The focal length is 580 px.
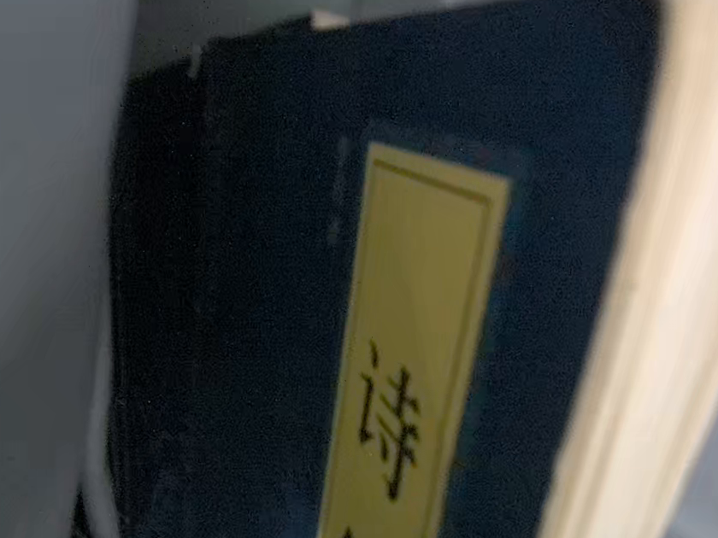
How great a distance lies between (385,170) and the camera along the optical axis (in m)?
0.075

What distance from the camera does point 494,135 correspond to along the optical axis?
6.1cm

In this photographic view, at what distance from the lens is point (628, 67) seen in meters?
0.050

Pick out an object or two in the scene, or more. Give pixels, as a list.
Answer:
- dark blue book (486, 230)

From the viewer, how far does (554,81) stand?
55mm

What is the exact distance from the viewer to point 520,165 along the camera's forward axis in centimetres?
5.8

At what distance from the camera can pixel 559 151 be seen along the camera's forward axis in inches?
2.17

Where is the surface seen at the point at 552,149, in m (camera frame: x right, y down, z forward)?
(0.018, -0.010, 0.056)

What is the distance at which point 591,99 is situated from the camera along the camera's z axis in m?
0.053

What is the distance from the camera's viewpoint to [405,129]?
0.071 metres
